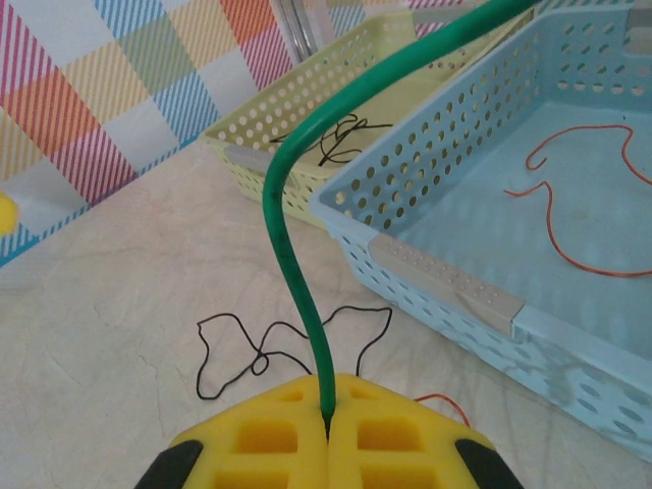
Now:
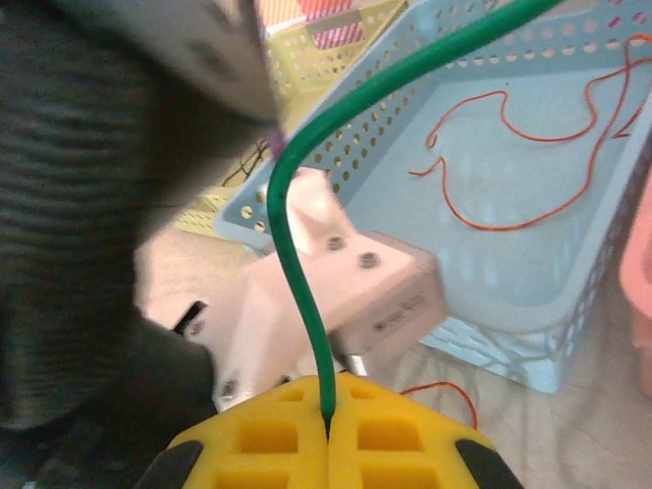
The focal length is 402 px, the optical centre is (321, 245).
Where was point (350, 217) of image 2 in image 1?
[432, 224]
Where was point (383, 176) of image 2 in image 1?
[473, 188]
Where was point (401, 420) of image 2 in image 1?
on the gripper
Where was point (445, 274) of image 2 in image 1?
[536, 307]
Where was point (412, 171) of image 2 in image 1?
[507, 190]
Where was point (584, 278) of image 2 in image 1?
out of view
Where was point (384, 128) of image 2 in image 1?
[483, 138]
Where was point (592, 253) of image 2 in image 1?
out of view
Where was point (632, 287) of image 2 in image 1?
out of view
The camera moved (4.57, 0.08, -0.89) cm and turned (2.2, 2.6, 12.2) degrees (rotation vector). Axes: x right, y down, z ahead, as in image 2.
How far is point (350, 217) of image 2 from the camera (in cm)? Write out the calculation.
In image 1: (432, 224)
Lens distortion: small
Corrected for the turn = (432, 224) rotated by (-2.2, -2.6, -12.2) degrees = (407, 219)
Parallax in x = 407 − 350 = 57 px
Pixels from centre = 407 − 321 = 86 px
Depth = (focal length × move right − pixels from centre × move ahead) ÷ parallax = (402 × 4.57 − 86 × (-0.89)) ÷ 57 = (1837.14 − (-76.54)) ÷ 57 = 1913.68 ÷ 57 = 33.6 cm
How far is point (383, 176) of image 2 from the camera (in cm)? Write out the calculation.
In image 1: (473, 188)
Lens distortion: small
Corrected for the turn = (473, 188) rotated by (-2.2, -2.6, -12.2) degrees = (438, 176)
Parallax in x = 438 − 383 = 55 px
Pixels from centre = 438 − 321 = 117 px
Depth = (focal length × move right − pixels from centre × move ahead) ÷ parallax = (402 × 4.57 − 117 × (-0.89)) ÷ 55 = (1837.14 − (-104.13)) ÷ 55 = 1941.27 ÷ 55 = 35.3 cm
